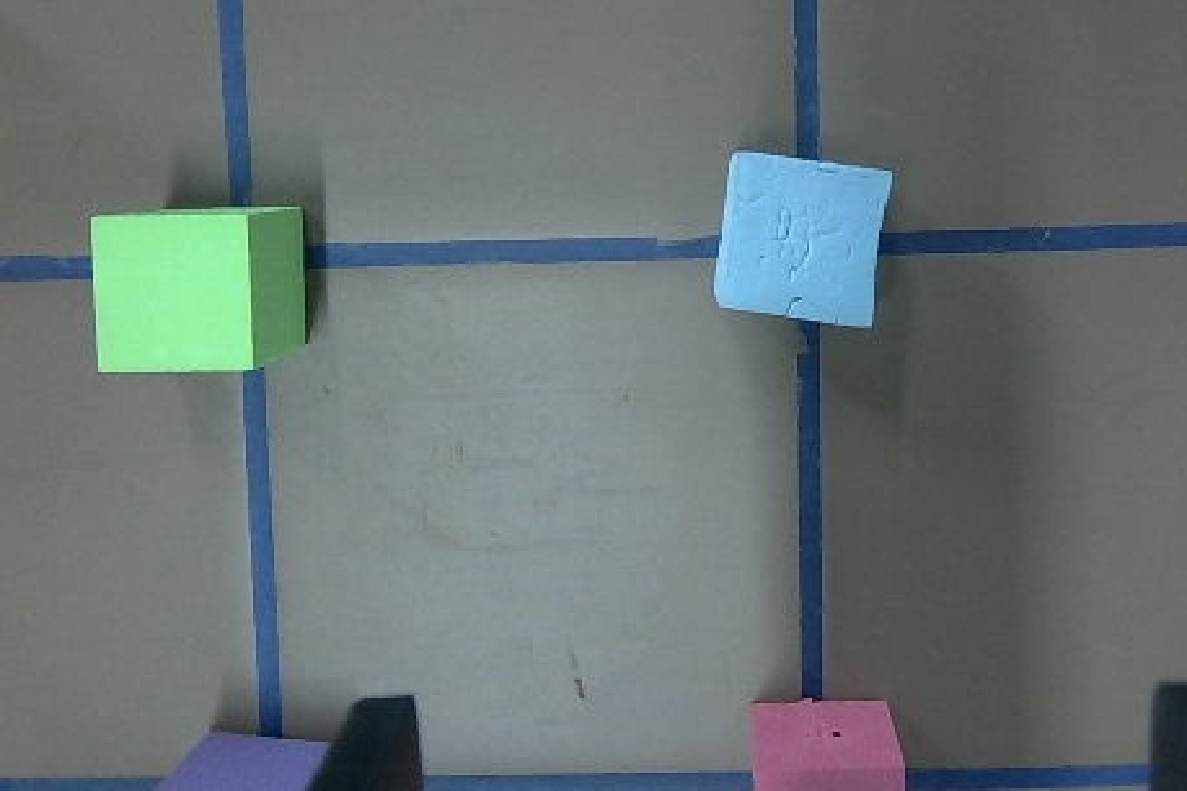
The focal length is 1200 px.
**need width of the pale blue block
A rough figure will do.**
0.06 metres.

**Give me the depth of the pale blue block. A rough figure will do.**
0.45 metres.

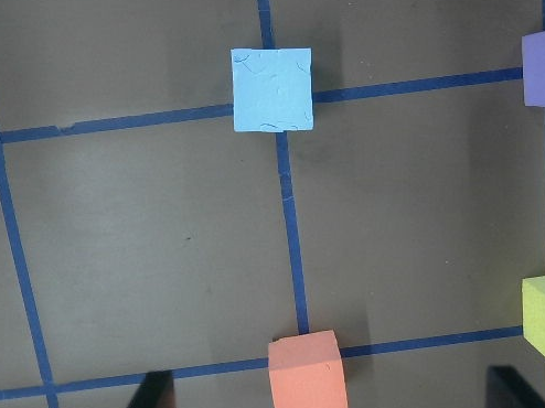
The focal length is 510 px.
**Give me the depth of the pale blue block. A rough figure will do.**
0.38 metres.

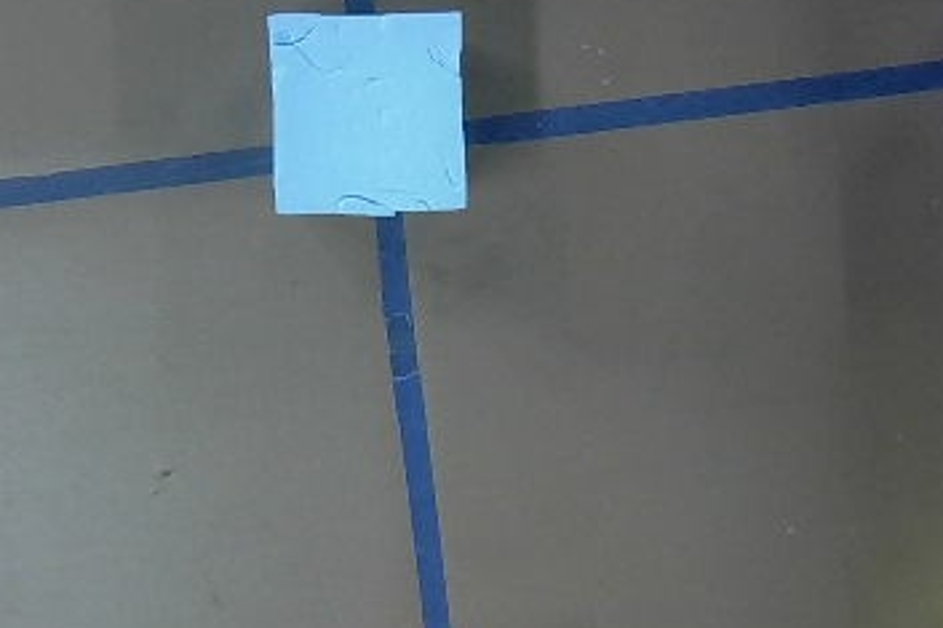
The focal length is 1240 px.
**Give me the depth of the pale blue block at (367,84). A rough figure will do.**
0.38 metres.

